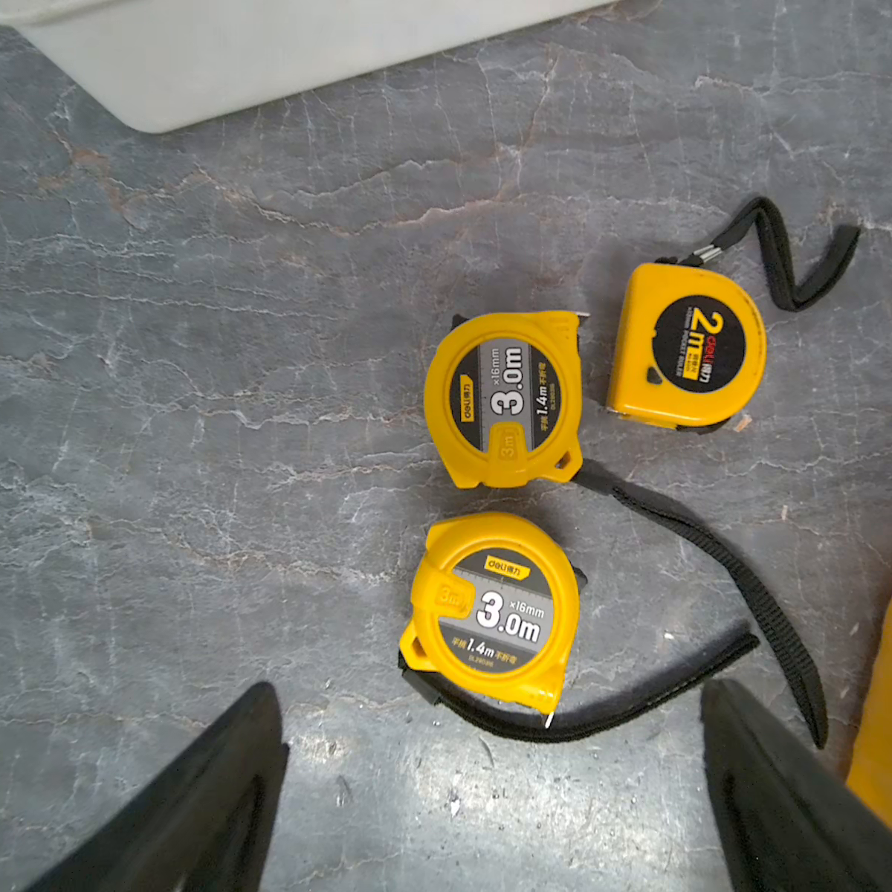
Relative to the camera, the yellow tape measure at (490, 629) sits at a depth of 17.2 cm.
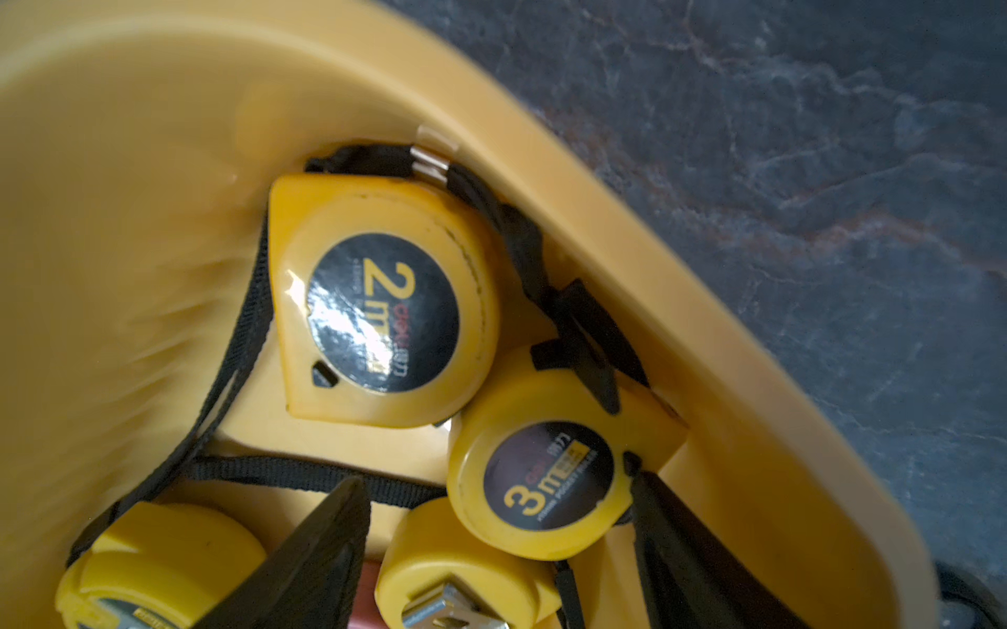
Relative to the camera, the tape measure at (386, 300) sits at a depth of 7.7 cm.
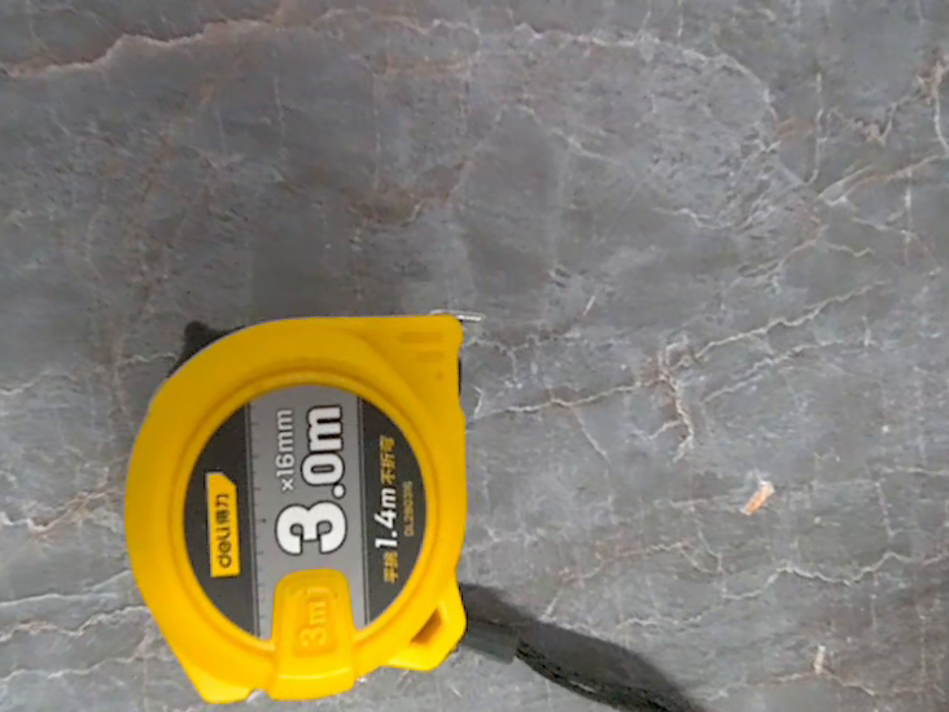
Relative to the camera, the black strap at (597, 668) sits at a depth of 18.7 cm.
